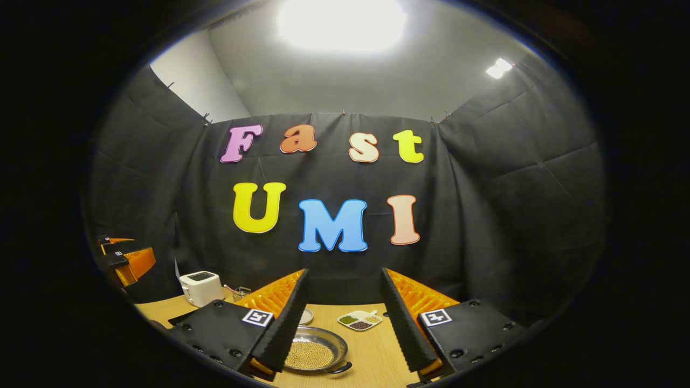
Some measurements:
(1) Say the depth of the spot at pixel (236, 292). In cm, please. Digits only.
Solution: 56.2
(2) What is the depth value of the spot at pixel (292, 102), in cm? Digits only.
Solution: 219.0
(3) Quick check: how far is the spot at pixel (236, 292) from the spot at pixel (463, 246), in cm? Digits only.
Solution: 118.6
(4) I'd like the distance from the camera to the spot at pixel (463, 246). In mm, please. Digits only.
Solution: 761
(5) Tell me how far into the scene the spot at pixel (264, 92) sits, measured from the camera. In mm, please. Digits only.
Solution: 1897
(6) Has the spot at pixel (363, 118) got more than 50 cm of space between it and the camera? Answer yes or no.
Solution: Yes
